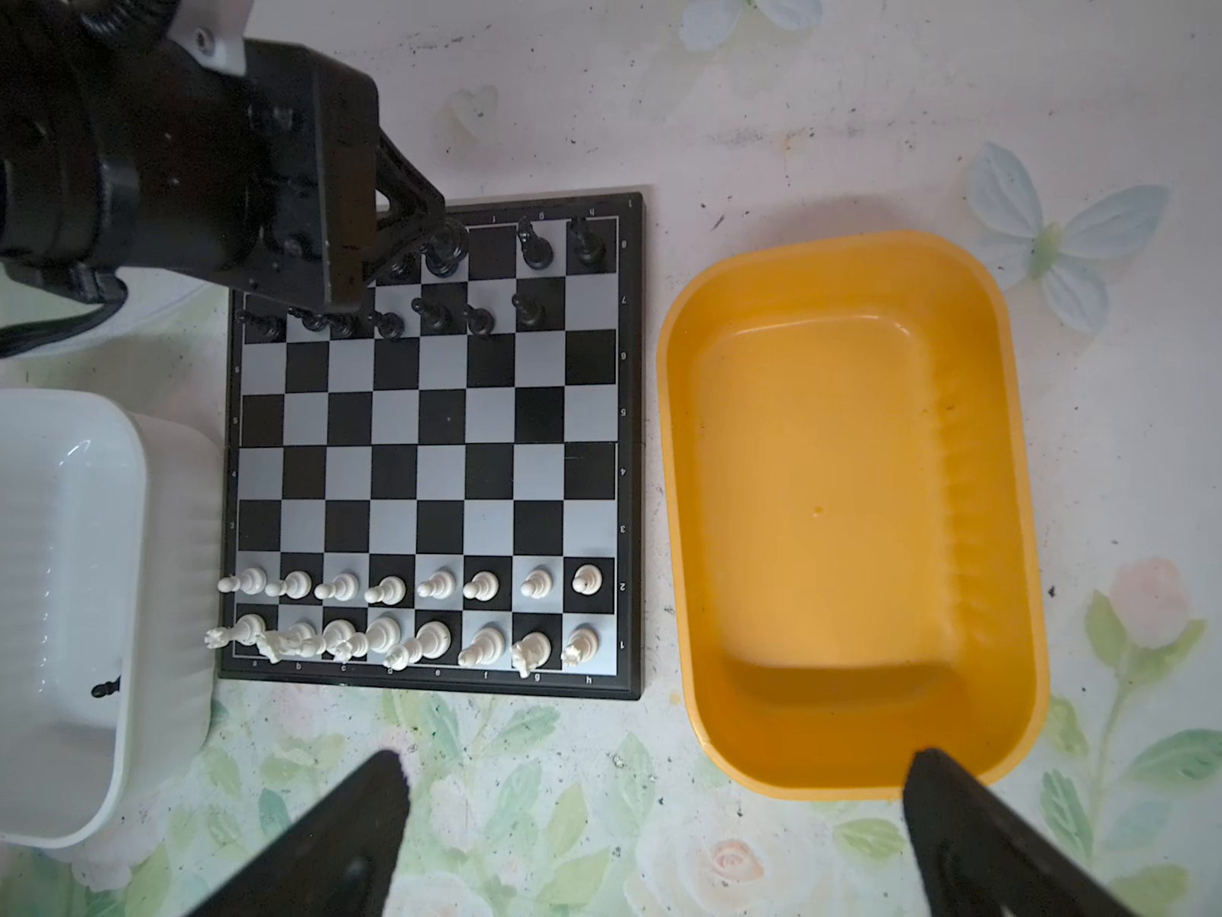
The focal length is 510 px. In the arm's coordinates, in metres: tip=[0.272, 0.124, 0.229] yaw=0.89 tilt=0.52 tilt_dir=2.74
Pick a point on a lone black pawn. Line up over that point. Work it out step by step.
Lone black pawn: pixel (106, 688)
Spot straight below the gripper: (705, 592)
Gap right in the picture ~ -0.396 m
Gap up in the picture ~ -0.067 m
Picture right, in the arm's axes = (cos(yaw), sin(yaw)) = (cos(0.89), sin(0.89)) = (0.629, 0.777)
Picture up, in the arm's axes = (-sin(yaw), cos(yaw)) = (-0.777, 0.629)
Move = gap right * picture right + gap up * picture up = -0.396 * (0.629, 0.777) + (-0.067) * (-0.777, 0.629) = (-0.197, -0.350) m
New position = tip + move = (0.272, 0.124) + (-0.197, -0.350) = (0.075, -0.226) m
Distance to move = sqrt((-0.197)**2 + (-0.350)**2) = 0.402 m
Lined up before the move (within 0.02 m)? 0.402 >= 0.02, so no
